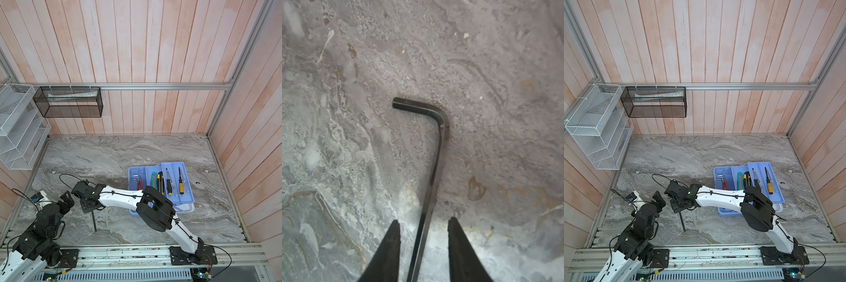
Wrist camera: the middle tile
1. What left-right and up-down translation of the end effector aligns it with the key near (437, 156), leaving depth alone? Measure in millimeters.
Needs 13 mm to the right and 23 mm up to point at the key near (437, 156).
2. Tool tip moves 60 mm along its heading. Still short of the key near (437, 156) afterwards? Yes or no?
no
